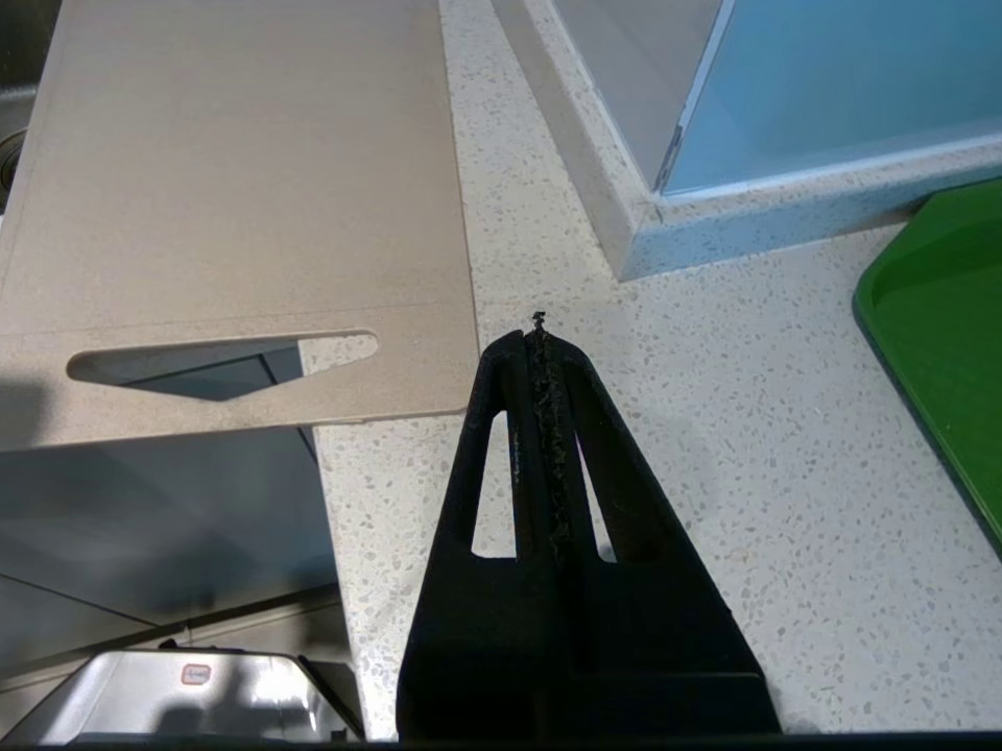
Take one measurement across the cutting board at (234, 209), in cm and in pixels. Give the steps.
True size ≈ 25.1 cm
Opposite edges: (2, 228), (459, 191)
Apparent size = √((459 − 2)² + (228 − 191)²) = 458 px
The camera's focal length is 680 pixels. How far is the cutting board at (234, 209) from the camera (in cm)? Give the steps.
Distance from the camera = focal length × true size ÷ apparent size = 680 × 25.1 ÷ 458 = 37.3 cm
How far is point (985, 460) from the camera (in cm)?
33.0
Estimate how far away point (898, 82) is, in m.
0.308
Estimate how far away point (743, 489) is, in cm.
31.3
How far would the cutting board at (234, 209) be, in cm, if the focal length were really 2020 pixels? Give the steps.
Distance from the camera = focal length × true size ÷ apparent size = 2020 × 25.1 ÷ 458 = 110.7 cm
